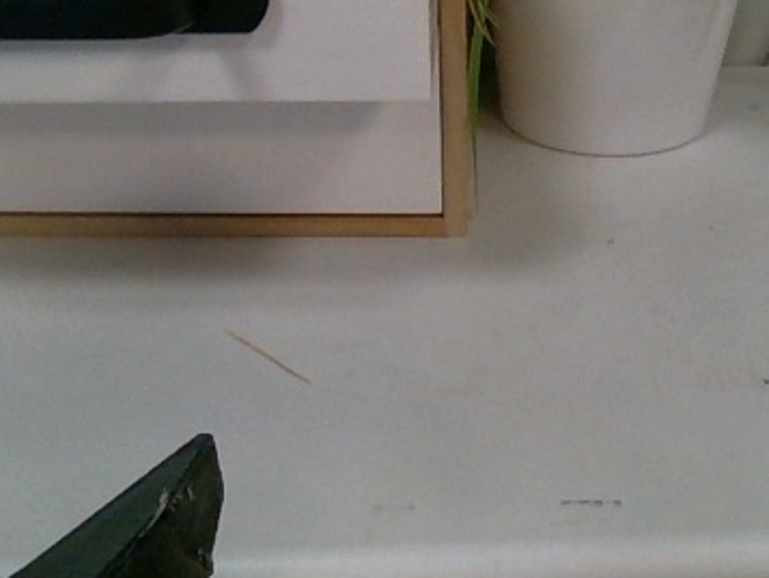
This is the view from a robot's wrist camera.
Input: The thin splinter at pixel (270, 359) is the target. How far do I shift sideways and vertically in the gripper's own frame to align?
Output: Move 100 millimeters to the left and 147 millimeters down.
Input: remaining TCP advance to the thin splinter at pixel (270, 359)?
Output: 218 millimeters or so.
